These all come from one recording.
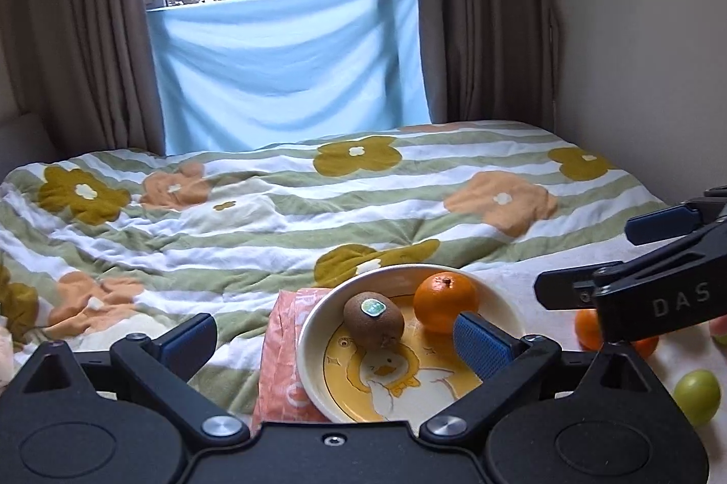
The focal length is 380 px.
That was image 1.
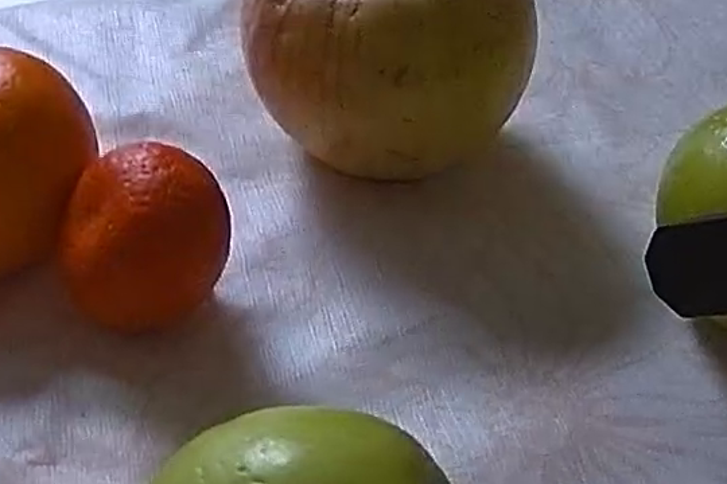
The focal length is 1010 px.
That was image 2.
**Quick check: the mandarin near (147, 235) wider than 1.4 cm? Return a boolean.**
True

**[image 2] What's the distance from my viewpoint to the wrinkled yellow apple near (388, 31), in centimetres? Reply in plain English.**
The scene depth at the wrinkled yellow apple near (388, 31) is 21.4 cm.

